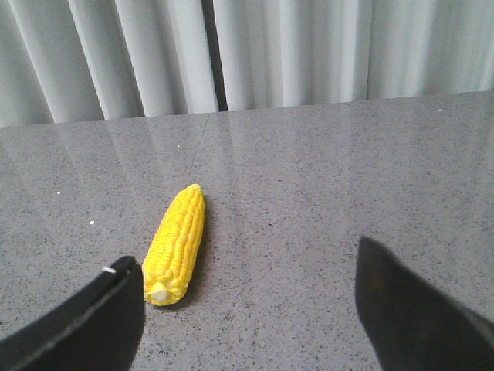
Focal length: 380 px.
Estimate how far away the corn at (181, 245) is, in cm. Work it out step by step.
Actual span ~ 4.5 cm
Endpoints: (154, 237), (197, 251)
Span in pixels = sqrt((197 - 154)**2 + (251 - 237)**2) = 45 px
Distance from the camera = focal length * actual span / span in pixels = 380 * 4.5 / 45 = 38.0 cm
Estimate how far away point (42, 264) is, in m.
0.43
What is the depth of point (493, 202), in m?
0.45
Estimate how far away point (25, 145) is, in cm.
71.9
